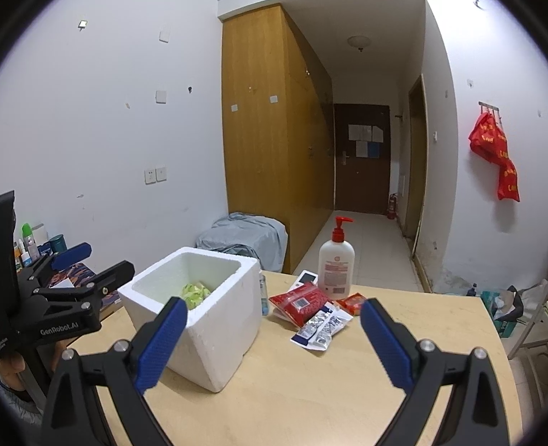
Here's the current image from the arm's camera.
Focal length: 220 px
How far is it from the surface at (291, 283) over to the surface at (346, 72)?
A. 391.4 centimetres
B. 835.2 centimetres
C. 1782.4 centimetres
A
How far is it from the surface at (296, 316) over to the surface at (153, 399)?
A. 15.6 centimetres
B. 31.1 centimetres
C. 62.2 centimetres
B
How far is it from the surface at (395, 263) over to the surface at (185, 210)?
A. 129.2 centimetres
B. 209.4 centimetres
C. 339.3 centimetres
B
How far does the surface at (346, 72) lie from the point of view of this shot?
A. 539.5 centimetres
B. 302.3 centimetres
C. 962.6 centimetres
B
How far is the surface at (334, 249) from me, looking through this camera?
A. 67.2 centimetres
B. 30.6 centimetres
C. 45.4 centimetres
C
